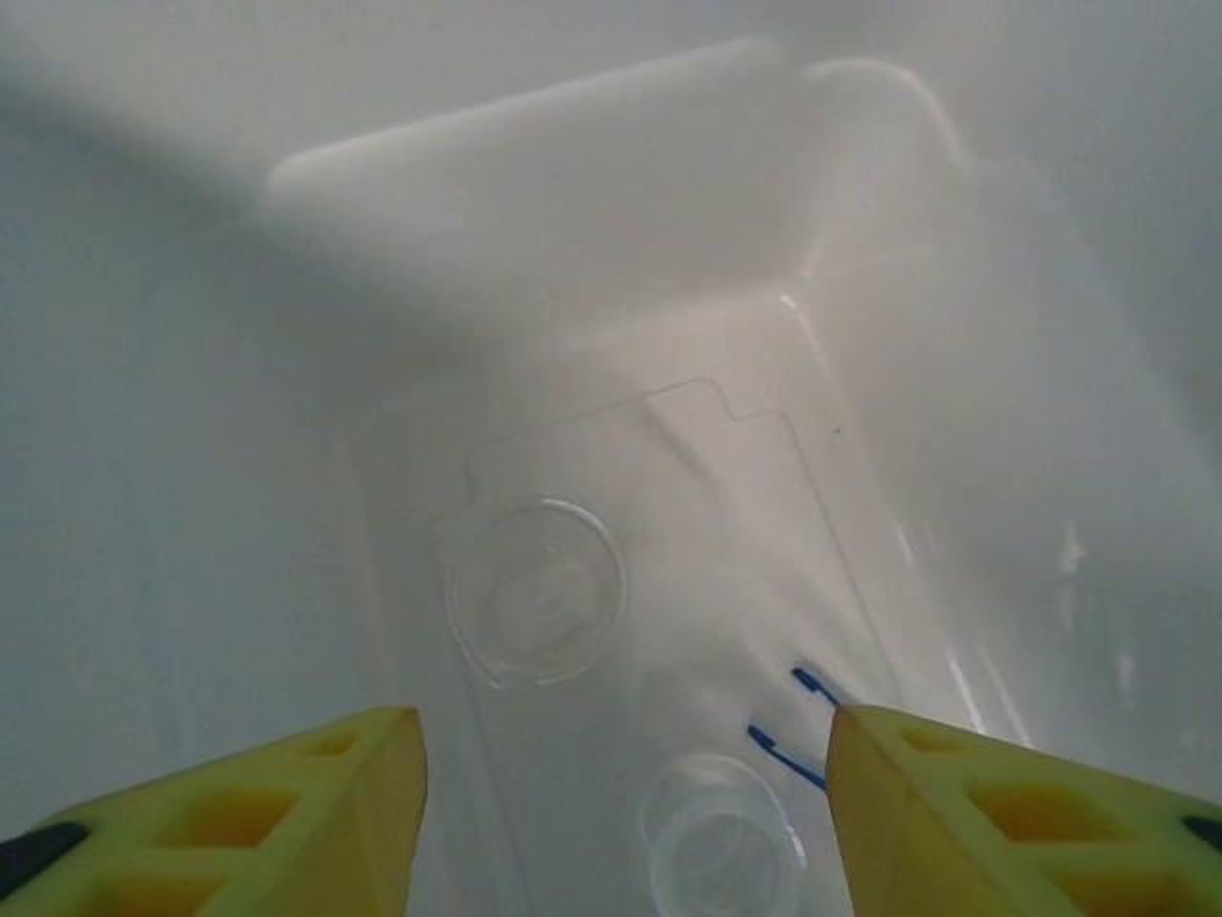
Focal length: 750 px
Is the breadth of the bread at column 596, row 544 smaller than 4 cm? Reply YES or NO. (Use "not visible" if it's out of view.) not visible
